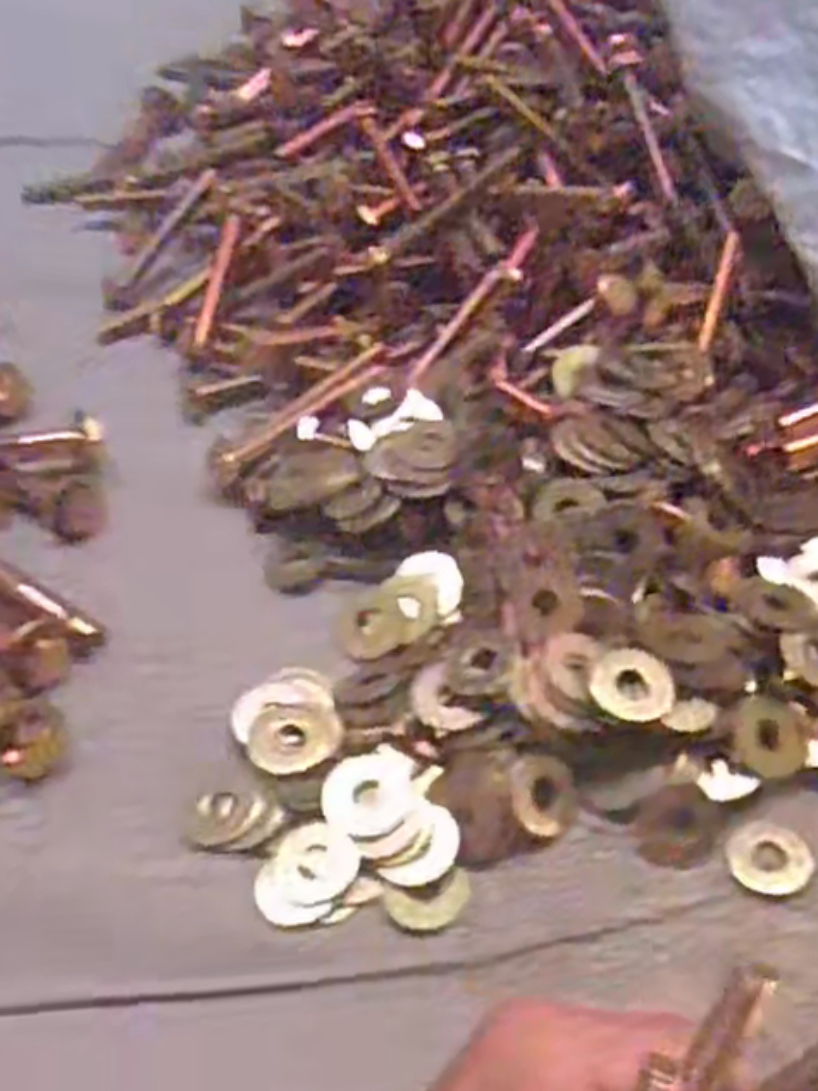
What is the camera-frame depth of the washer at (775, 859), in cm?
28.6
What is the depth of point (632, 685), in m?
0.285
